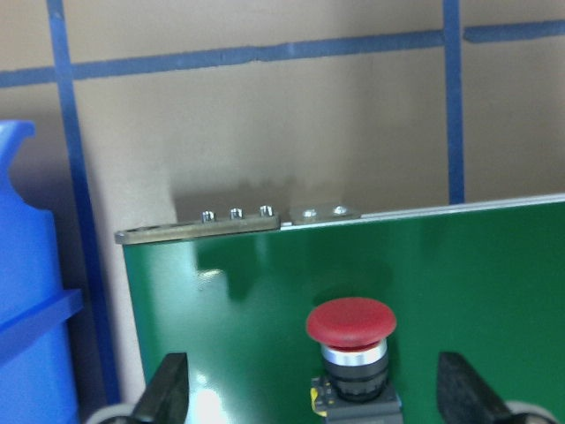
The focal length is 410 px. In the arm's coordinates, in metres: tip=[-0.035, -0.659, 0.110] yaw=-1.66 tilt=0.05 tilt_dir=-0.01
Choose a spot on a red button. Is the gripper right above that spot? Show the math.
Red button: at (346, 322)
Where the gripper would land: (311, 326)
Error right in the image ≈ 0.017 m
Error up in the image ≈ 0.004 m
Image right, in the arm's axes = (cos(yaw), sin(yaw)) = (cos(-1.66), sin(-1.66)) = (-0.089, -0.996)
Image up, in the arm's axes = (-sin(yaw), cos(yaw)) = (0.996, -0.089)
Move = error right × image right + error up × image up = 0.017 × (-0.089, -0.996) + 0.004 × (0.996, -0.089) = (0.002, -0.017) m
New position = tip + move = (-0.035, -0.659) + (0.002, -0.017) = (-0.033, -0.676) m
Length of the move = √(0.002² + (-0.017)²) = 0.017 m
Lined up (within 0.02 m)? 0.017 < 0.02, so yes
